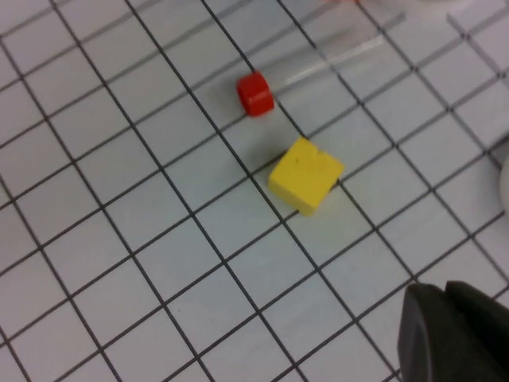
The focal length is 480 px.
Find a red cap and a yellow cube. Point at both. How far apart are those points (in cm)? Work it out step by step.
Red cap: at (253, 89), depth ≈ 33.0 cm
Yellow cube: at (306, 173), depth ≈ 30.1 cm
Gap across the image ≈ 6.7 cm
Depth gap = 33.0 - 30.1 = 2.9 cm
Total distance = √(gap across the image² + depth gap²) = √(6.7² + 2.9²) = 7.3 cm
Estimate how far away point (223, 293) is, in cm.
31.7
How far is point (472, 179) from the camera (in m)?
0.334
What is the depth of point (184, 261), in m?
0.324
